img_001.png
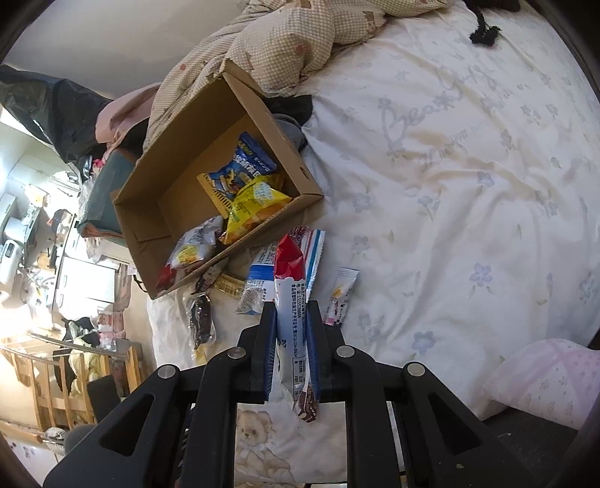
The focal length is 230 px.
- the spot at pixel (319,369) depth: 2.7 inches.
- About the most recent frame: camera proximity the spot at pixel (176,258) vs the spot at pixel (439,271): The spot at pixel (439,271).
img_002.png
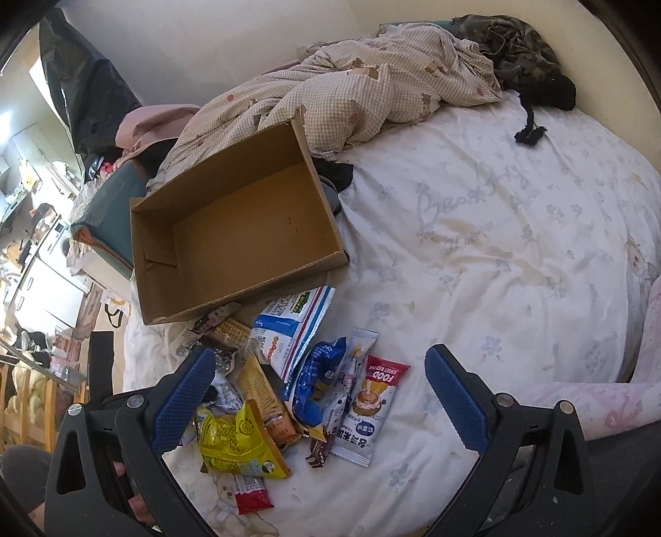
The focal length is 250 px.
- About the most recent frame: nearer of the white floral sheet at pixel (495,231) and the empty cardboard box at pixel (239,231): The white floral sheet.
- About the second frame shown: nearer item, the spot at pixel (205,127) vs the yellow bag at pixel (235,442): The yellow bag at pixel (235,442).
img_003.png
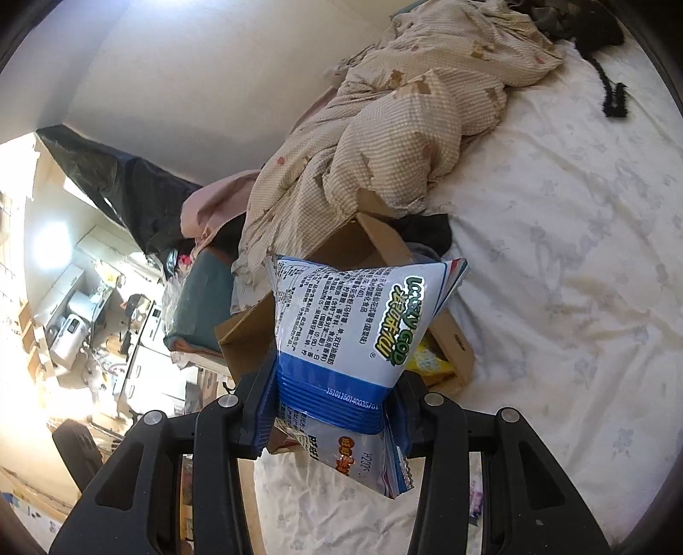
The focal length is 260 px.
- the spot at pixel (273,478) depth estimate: 14.7 inches.
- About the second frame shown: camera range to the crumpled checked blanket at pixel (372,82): 14.9 inches.
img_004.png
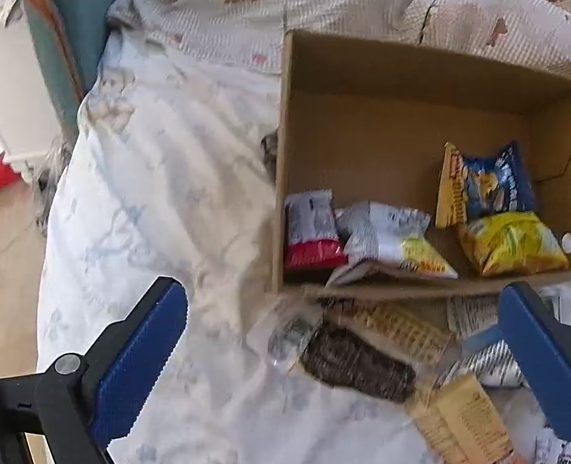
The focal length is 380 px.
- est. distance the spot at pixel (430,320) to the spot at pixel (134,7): 25.4 inches.
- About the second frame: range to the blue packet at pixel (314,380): 8.2 inches.
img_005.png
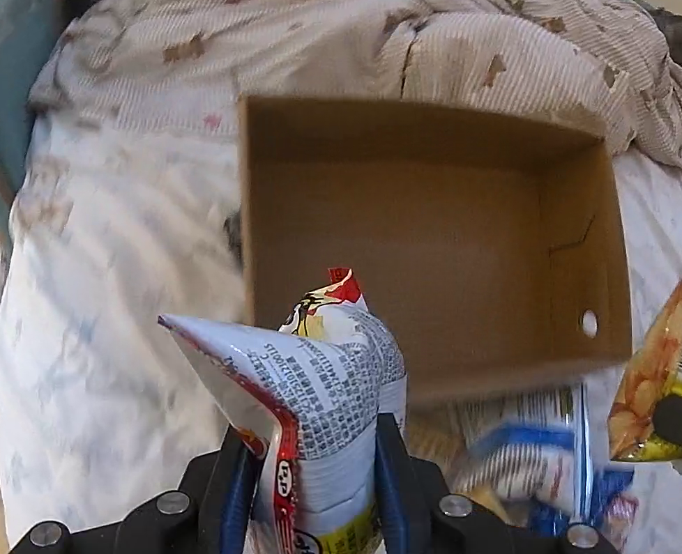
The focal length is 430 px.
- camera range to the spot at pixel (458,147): 12.6 inches.
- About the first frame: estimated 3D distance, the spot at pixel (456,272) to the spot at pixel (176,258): 12.9 inches.
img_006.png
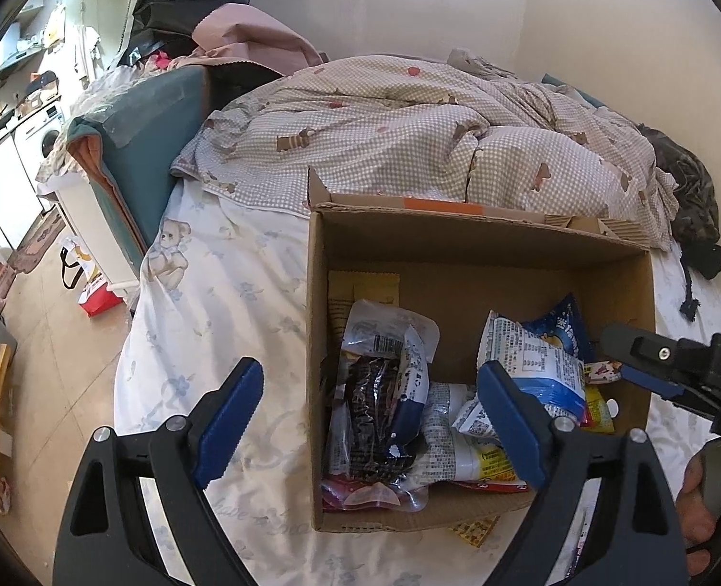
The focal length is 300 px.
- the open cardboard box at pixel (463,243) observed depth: 7.6 inches.
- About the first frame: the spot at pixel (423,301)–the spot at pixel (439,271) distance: 1.2 inches.
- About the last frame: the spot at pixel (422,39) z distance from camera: 41.3 inches.
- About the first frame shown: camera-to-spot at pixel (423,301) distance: 7.0 inches.
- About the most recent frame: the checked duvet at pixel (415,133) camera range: 15.8 inches.
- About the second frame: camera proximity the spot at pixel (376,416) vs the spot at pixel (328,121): The spot at pixel (376,416).
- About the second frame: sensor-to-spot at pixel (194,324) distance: 13.4 inches.
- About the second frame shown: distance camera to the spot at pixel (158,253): 13.8 inches.
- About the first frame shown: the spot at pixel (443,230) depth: 7.0 inches.
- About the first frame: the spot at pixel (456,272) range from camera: 6.4 inches.
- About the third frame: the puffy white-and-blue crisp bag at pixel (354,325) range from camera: 3.3 inches.
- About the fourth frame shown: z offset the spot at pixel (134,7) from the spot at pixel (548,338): 18.7 inches.
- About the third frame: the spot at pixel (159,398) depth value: 79.6 inches.
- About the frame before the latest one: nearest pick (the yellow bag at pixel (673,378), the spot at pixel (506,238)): The yellow bag at pixel (673,378).
